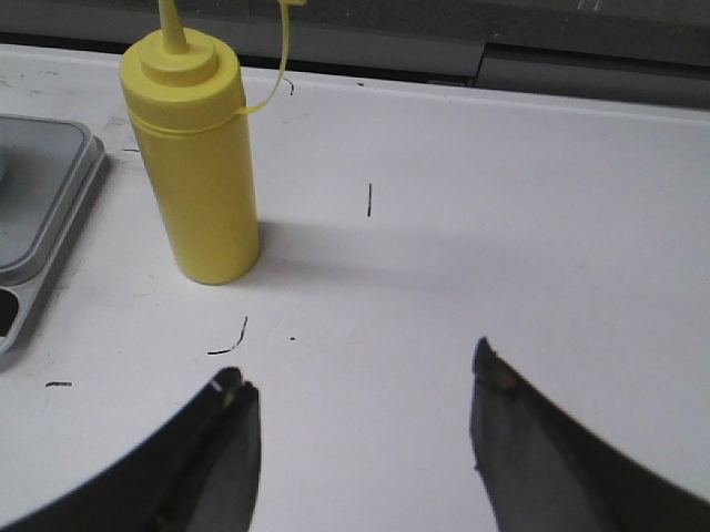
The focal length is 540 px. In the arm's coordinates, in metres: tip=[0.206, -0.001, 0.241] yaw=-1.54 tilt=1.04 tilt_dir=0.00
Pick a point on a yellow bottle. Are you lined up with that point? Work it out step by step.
Yellow bottle: at (181, 74)
Spot straight below the gripper: below the image
Gap right in the image ≈ -0.084 m
Gap up in the image ≈ 0.191 m
Image right, in the arm's axes = (cos(yaw), sin(yaw)) = (cos(-1.54), sin(-1.54)) = (0.031, -1.000)
Image up, in the arm's axes = (-sin(yaw), cos(yaw)) = (1.000, 0.031)
Move = gap right * image right + gap up * image up = -0.084 * (0.031, -1.000) + 0.191 * (1.000, 0.031) = (0.188, 0.090) m
Goal = tip + move = (0.206, -0.001) + (0.188, 0.090) = (0.394, 0.089) m
Distance to move = sqrt(0.188^2 + 0.090^2) = 0.208 m
Lined up (within 0.02 m)? 0.208 >= 0.02, so no
